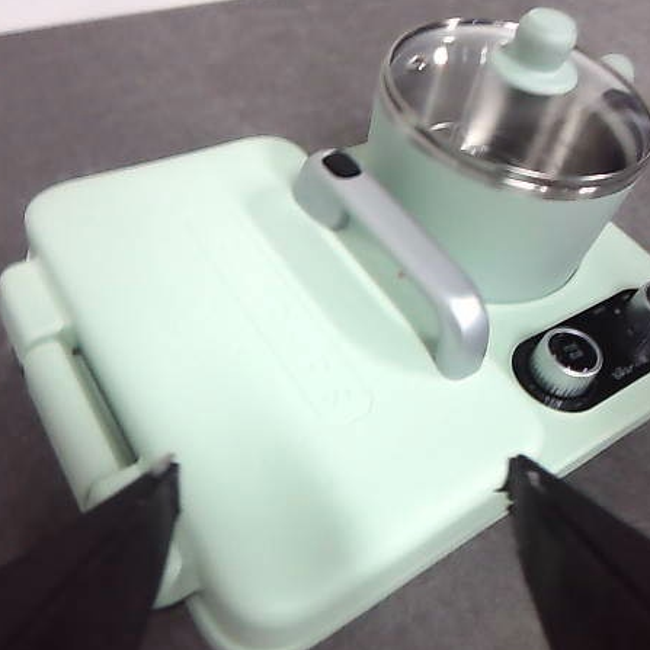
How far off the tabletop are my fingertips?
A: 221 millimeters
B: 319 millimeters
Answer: A
